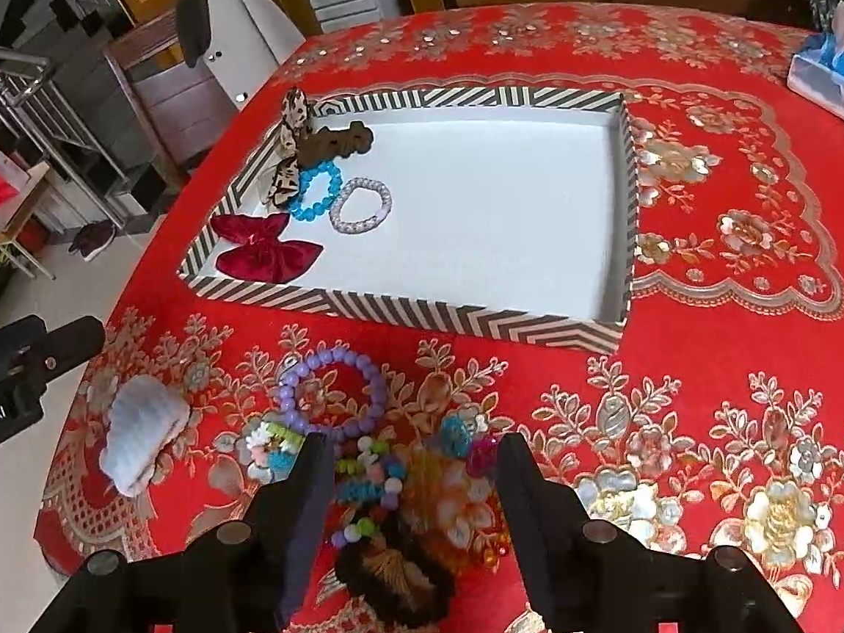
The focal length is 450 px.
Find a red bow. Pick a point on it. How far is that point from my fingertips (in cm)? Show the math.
Where the fingertips would meet: at (411, 455), depth ≈ 12.9 cm
Red bow: at (262, 258), depth ≈ 31.7 cm
Forward = object depth - fingertip depth = 31.7 - 12.9 = 18.8 cm
Right of the fingertips ≈ -10.7 cm
Down from the fingertips ≈ -8.9 cm
Straight-line distance = √(forward² + right² + down²) = √(18.8² + (-10.7)² + (-8.9)²) = 23.4 cm
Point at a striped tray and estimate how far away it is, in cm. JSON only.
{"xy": [555, 242], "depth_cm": 29.1}
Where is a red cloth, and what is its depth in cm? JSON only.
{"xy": [788, 398], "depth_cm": 19.5}
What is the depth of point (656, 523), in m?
0.190
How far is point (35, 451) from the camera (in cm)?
139.9
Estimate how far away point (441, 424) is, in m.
0.252
